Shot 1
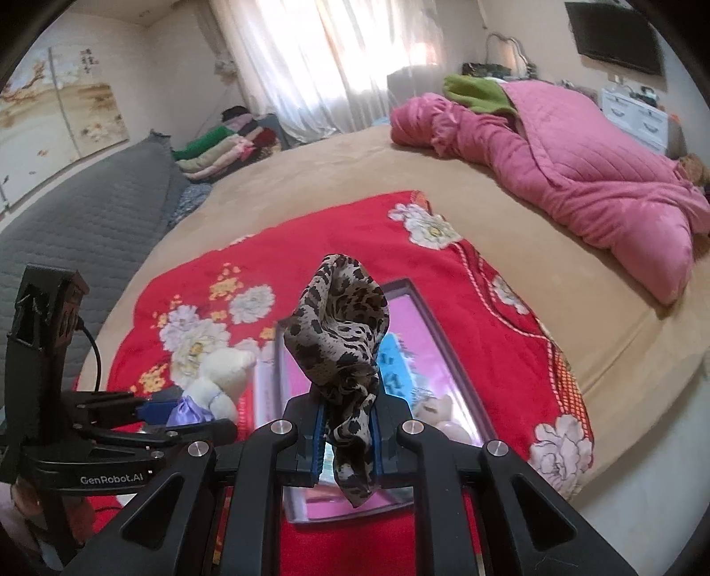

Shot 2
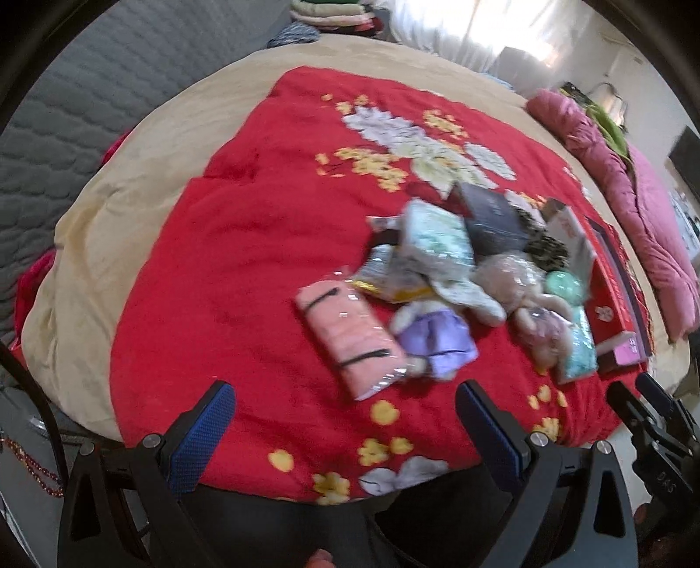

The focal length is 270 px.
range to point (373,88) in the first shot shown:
81.8 inches.
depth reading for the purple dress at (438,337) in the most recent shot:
6.9 inches.
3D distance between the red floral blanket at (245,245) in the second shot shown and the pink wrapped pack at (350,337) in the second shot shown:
5.0 inches.
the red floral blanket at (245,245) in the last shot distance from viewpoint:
8.7 inches.
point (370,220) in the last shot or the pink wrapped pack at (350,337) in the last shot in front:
The pink wrapped pack at (350,337) in the last shot.
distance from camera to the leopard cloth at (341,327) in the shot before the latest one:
4.1 inches.
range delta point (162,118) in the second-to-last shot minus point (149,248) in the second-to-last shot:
22.3 inches.
